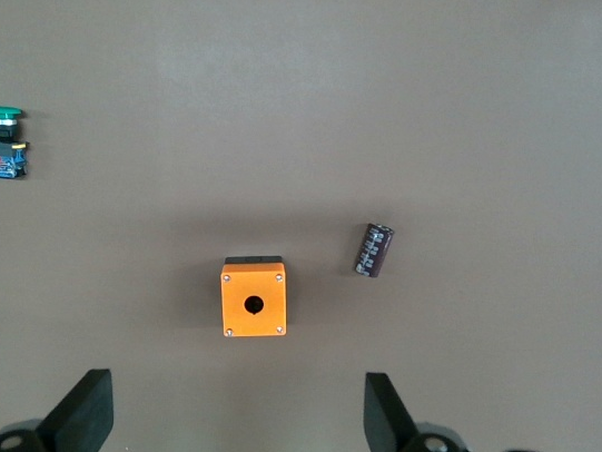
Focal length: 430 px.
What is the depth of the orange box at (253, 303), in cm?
50.6
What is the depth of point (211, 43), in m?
0.48
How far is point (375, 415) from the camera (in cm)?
13.2
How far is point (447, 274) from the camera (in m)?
0.55
